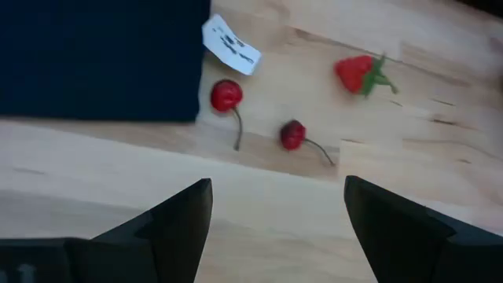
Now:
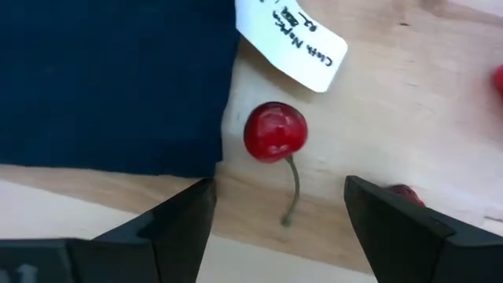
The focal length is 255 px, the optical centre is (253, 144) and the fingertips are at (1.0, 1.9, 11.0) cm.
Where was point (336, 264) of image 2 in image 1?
[267, 169]
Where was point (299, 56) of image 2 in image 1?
[235, 58]
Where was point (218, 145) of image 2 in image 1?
[197, 101]
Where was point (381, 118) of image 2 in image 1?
[282, 90]
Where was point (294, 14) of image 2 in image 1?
[231, 38]
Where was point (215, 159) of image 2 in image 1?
[195, 110]
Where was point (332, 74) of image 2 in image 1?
[254, 66]
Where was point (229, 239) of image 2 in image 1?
[205, 159]
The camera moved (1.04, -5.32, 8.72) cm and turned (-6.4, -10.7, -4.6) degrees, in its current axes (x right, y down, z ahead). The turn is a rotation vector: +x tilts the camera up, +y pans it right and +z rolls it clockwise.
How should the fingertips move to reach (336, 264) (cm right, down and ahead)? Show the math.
Match in image 1: (267, 169)
Lens distortion: small
Corrected for the turn = (267, 169) rotated by (6.4, 10.7, 4.6) degrees = (315, 144)
Parallax in y = 144 - 264 = -120 px
Pixels from centre = 144 - 144 = 0 px
Depth = (focal length * move down - pixels from centre * move ahead) / parallax = (255 * (-5.32) - 0 * 8.72) / (-120) = (-1356.6 - 0) / (-120) = -1356.6 / (-120) = 11.3 cm
Right of the camera = (x - centre x) * depth / focal length = (336 - 253) * 11.3 / 255 = 3.7 cm
Down from the camera = (y - centre y) * depth / focal length = (264 - 144) * 11.3 / 255 = 5.3 cm
From the fingertips = (right, down, depth) - fingertips = (3.7, 5.3, 11.3) - (1.0, 1.9, 11.0) = (2.7, 3.4, 0.3) cm
If I closed now, would that point be between the fingertips? no
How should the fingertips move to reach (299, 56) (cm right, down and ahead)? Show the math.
Match in image 1: (235, 58)
Lens distortion: small
Corrected for the turn = (235, 58) rotated by (6.4, 10.7, 4.6) degrees = (292, 25)
Parallax in y = 25 - 56 = -31 px
Pixels from centre = 25 - 144 = -119 px
Depth = (focal length * move down - pixels from centre * move ahead) / parallax = (255 * (-5.32) - (-119) * 8.72) / (-31) = (-1356.6 - (-1037.68)) / (-31) = -318.92 / (-31) = 10.3 cm
Right of the camera = (x - centre x) * depth / focal length = (299 - 253) * 10.3 / 255 = 1.9 cm
Down from the camera = (y - centre y) * depth / focal length = (56 - 144) * 10.3 / 255 = -3.6 cm
From the fingertips = (right, down, depth) - fingertips = (1.9, -3.6, 10.3) - (1.0, 1.9, 11.0) = (0.9, -5.5, -0.7) cm
If I closed now, would that point be between the fingertips? no
